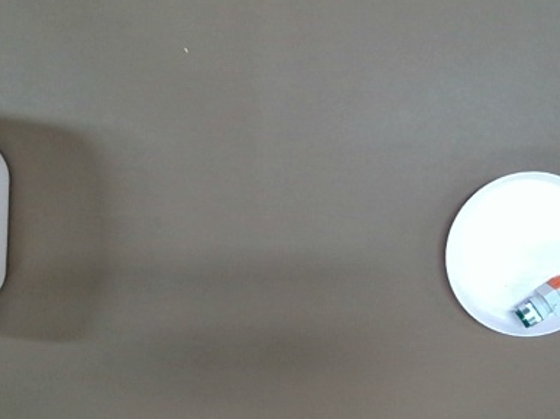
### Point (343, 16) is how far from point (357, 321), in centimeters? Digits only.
34.0

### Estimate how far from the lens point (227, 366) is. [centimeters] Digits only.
67.1

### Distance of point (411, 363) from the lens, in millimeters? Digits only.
634

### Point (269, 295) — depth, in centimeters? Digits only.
65.8

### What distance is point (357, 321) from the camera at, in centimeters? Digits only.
64.2

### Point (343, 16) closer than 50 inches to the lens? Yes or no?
Yes.

